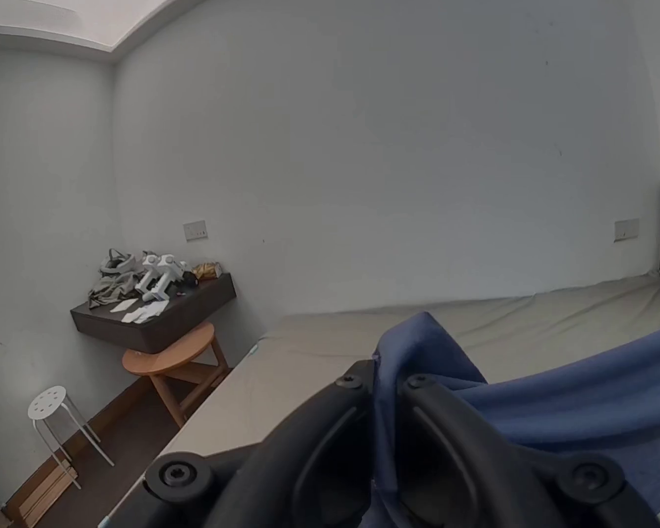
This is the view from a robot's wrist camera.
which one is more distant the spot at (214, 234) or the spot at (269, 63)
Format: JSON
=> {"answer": "spot at (214, 234)"}
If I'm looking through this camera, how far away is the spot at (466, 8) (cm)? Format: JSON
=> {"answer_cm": 74.1}
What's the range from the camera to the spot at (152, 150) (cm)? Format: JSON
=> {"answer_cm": 142.0}
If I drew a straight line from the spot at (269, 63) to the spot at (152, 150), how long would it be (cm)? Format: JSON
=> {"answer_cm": 89.5}
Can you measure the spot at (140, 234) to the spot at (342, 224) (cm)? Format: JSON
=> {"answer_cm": 141.7}
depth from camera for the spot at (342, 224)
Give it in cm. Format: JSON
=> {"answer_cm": 119.8}
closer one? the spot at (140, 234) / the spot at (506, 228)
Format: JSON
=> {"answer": "spot at (506, 228)"}
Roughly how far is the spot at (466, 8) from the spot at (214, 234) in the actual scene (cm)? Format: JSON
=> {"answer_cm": 163.2}
